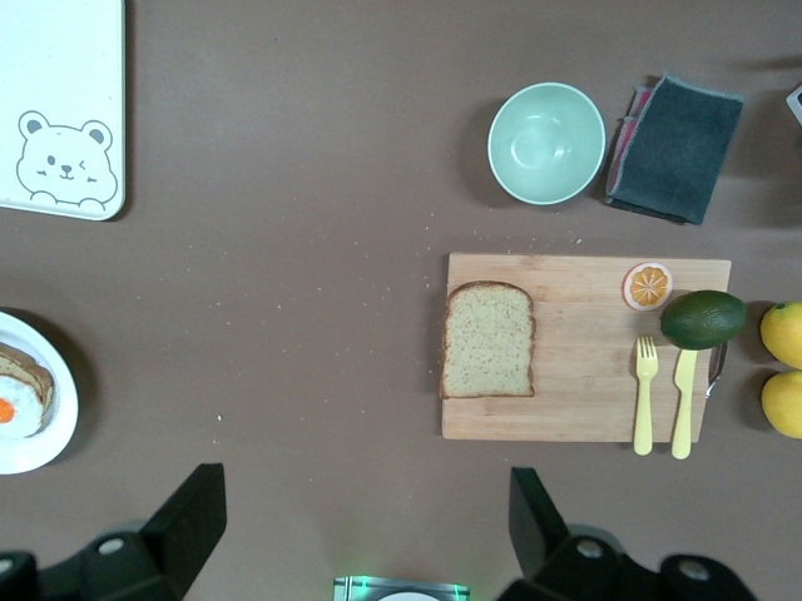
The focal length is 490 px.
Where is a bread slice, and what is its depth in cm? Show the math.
Location: (489, 328)
Edges: (444, 339), (534, 339)
Size in pixels = 534 - 444 = 90 px
Actual size ~ 10.5 cm
Depth = focal length * actual size / size in pixels = 490 * 10.5 / 90 = 57.2 cm
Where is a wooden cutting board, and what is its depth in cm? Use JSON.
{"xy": [583, 363], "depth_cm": 59.1}
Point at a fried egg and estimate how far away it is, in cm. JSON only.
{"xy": [20, 407], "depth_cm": 59.5}
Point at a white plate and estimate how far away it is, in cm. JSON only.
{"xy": [29, 453], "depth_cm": 62.5}
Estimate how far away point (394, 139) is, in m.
0.55
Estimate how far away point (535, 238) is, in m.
0.57
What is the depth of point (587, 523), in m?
0.66
